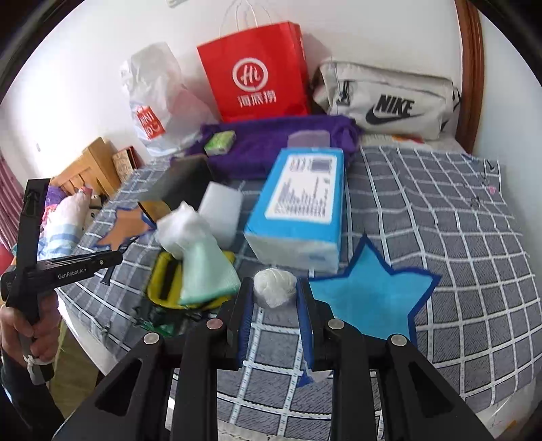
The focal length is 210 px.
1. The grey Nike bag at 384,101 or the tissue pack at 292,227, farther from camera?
grey Nike bag
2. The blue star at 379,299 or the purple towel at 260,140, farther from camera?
purple towel
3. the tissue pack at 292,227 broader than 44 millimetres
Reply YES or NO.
YES.
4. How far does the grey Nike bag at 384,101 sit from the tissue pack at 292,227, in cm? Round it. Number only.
38
